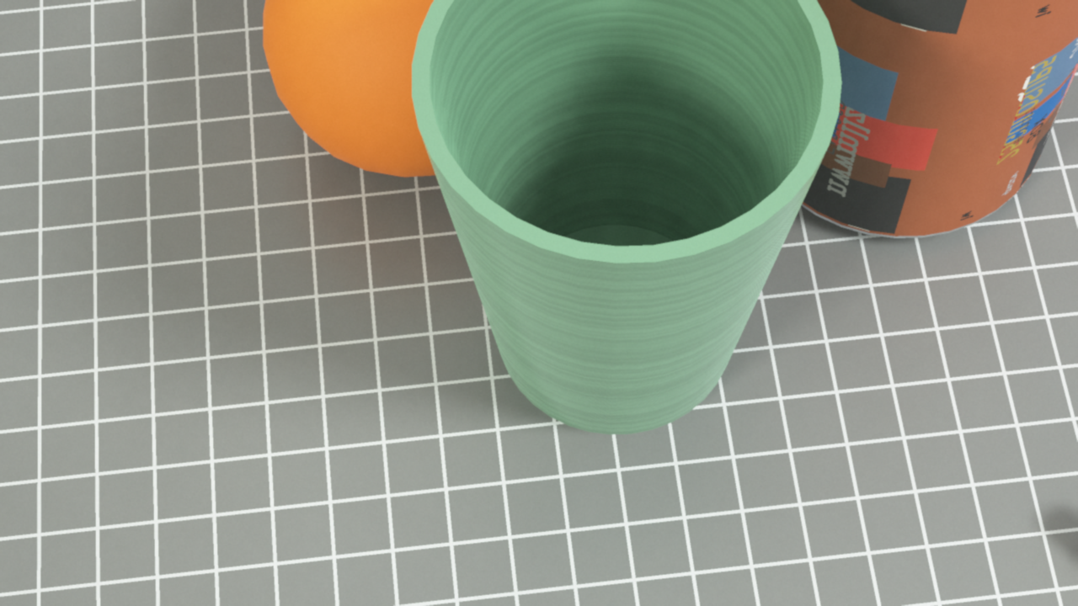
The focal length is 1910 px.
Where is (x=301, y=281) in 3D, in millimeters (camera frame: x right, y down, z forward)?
(-50, -5, 405)

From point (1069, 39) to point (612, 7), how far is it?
0.275 feet

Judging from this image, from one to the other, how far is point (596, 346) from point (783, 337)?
7.2cm

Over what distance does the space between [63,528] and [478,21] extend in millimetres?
135

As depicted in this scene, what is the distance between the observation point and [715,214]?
38.4 cm

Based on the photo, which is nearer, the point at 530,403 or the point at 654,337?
the point at 654,337

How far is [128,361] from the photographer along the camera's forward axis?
1.304ft

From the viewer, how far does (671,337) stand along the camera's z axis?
335mm

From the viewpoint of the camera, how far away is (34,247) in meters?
0.41

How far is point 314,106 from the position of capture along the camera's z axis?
15.05 inches

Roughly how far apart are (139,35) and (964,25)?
0.19 m

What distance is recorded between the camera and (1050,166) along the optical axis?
415mm

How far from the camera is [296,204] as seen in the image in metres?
0.41

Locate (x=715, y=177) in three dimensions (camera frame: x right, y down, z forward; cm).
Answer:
(3.5, -2.5, 37.6)

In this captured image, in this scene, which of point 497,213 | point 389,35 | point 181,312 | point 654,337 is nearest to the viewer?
point 497,213

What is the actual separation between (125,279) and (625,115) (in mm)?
114

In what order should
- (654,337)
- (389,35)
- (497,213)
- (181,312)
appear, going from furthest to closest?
(181,312) > (389,35) > (654,337) > (497,213)

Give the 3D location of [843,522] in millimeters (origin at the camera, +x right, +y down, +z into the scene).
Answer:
(60, 43, 379)

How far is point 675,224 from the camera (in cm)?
39.9

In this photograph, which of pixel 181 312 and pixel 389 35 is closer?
pixel 389 35

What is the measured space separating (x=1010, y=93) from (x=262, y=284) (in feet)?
0.52

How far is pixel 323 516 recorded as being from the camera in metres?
0.38
